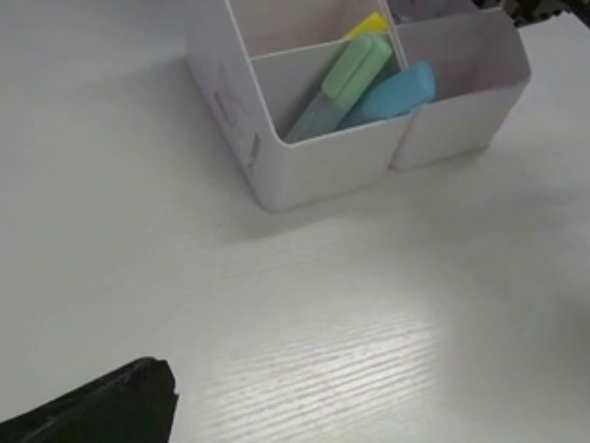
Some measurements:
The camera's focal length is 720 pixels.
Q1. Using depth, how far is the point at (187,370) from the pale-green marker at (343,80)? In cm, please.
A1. around 18.8 centimetres

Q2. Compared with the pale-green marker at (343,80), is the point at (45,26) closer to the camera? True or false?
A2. false

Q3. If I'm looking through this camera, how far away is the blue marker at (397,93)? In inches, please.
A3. around 16.9 inches

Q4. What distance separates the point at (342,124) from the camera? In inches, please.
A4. around 17.7 inches

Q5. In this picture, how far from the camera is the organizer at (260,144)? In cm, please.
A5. around 43.3 centimetres

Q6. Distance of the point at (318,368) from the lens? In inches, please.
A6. around 16.4 inches

